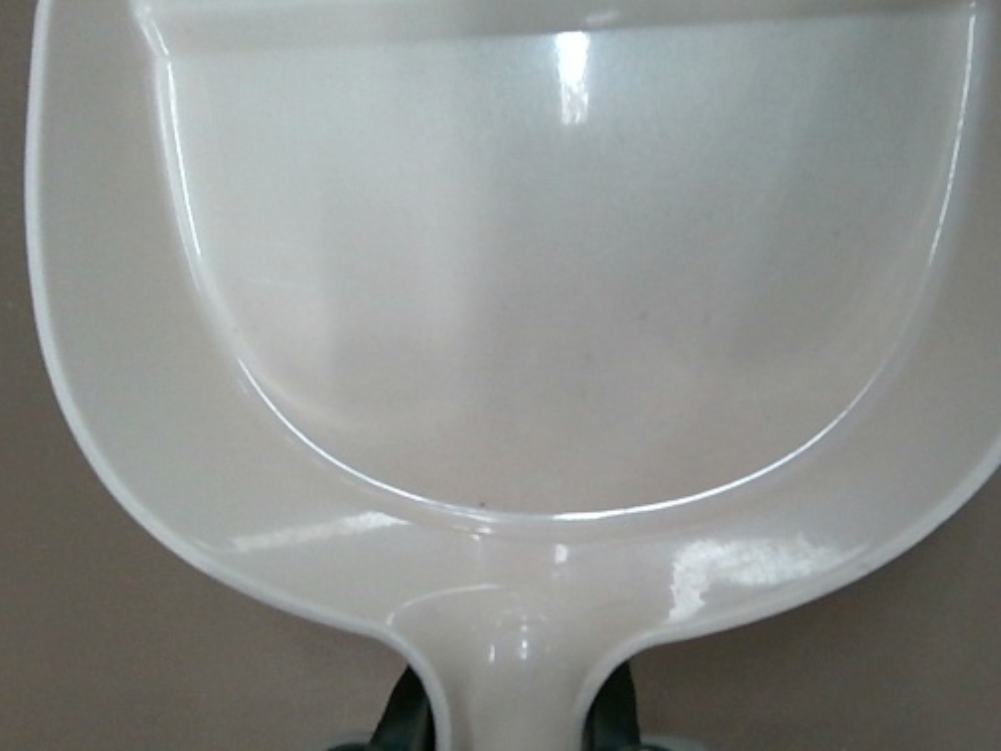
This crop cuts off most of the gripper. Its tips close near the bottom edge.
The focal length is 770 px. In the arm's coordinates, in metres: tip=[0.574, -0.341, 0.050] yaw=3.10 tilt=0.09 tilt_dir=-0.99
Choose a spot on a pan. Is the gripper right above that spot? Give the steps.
Pan: at (559, 293)
Where the gripper would land: (516, 732)
Error right in the picture ≈ 0.009 m
Error up in the picture ≈ 0.098 m
Picture right, in the arm's axes = (cos(yaw), sin(yaw)) = (cos(3.10), sin(3.10)) = (-0.999, 0.042)
Picture up, in the arm's axes = (-sin(yaw), cos(yaw)) = (-0.042, -0.999)
Move = error right × picture right + error up × picture up = 0.009 × (-0.999, 0.042) + 0.098 × (-0.042, -0.999) = (-0.013, -0.098) m
New position = tip + move = (0.574, -0.341) + (-0.013, -0.098) = (0.561, -0.439) m
Distance to move = √((-0.013)² + (-0.098)²) = 0.099 m
Lined up (within 0.02 m)? 0.099 ≥ 0.02, so no
